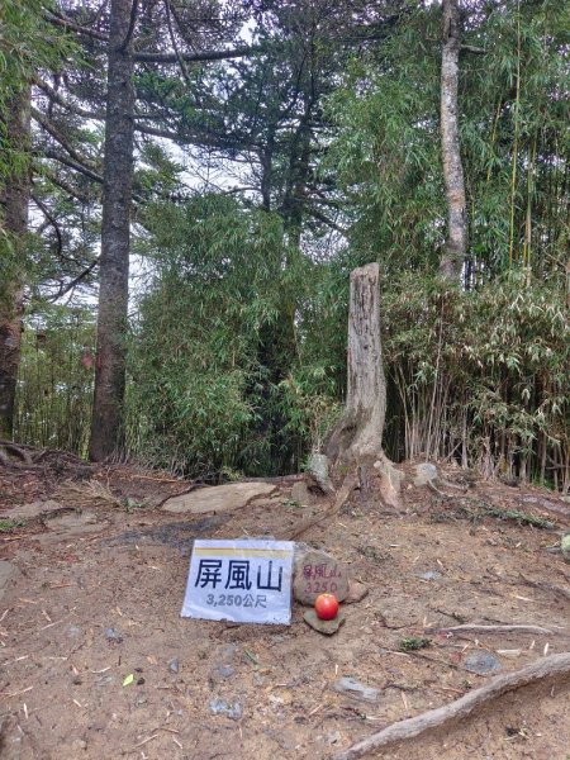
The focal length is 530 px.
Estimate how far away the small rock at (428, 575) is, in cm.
214.1
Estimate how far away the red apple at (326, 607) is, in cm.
184.9
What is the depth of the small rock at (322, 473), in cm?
290.2
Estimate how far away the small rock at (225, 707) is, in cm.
155.1
